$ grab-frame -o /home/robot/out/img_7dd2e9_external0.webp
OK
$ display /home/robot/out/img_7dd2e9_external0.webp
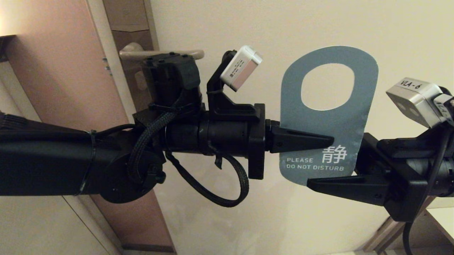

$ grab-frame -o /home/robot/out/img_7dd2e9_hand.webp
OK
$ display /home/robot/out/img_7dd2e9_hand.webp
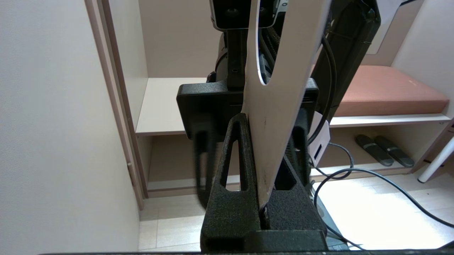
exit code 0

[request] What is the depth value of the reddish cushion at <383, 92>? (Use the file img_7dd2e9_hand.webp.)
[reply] The reddish cushion at <383, 92> sits about 113.1cm away.
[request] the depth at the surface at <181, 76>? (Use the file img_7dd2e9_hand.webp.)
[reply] It's about 131.9cm away.
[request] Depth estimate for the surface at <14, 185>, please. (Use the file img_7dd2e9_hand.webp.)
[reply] Around 25.5cm.
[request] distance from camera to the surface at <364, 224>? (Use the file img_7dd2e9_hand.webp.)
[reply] Approximately 108.6cm.
